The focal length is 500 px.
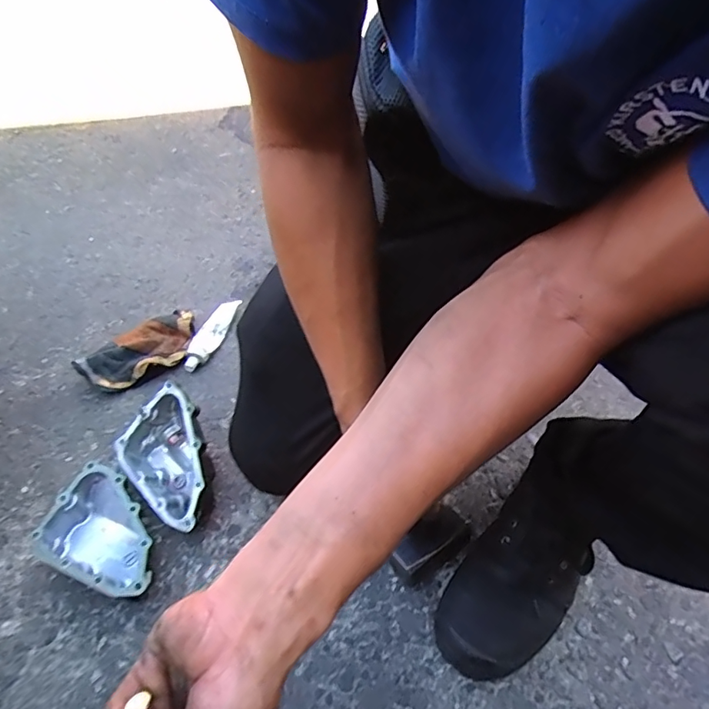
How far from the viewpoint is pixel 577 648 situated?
0.52 m

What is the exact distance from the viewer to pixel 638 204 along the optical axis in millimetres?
231

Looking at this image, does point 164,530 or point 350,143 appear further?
point 164,530

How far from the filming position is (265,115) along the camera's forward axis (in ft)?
1.07

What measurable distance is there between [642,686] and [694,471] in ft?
1.32

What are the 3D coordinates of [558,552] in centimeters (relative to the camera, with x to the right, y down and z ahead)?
(19.5, 18.9, 47.8)

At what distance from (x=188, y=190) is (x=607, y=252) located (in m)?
0.94

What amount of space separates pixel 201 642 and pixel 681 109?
12.61 inches

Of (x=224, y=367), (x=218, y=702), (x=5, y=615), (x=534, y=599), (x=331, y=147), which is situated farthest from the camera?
(x=224, y=367)

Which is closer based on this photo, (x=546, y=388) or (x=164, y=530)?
(x=546, y=388)

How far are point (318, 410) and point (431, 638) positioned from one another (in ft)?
0.89

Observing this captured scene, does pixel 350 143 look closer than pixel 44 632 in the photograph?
Yes

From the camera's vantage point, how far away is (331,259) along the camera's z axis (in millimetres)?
369

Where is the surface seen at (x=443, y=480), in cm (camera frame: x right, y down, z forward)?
(4.8, 6.9, 27.3)

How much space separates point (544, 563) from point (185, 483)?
16.54 inches

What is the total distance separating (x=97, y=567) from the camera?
57.7cm

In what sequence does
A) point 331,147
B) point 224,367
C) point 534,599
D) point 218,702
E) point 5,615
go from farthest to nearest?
1. point 224,367
2. point 5,615
3. point 534,599
4. point 331,147
5. point 218,702

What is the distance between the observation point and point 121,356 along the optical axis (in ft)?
2.37

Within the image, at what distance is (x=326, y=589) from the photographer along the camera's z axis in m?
0.26

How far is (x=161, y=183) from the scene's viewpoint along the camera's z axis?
1044mm

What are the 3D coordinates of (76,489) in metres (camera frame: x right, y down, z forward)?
(-0.326, 0.158, 0.588)

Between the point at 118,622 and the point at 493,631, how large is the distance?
0.40 metres

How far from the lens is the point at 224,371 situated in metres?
0.75
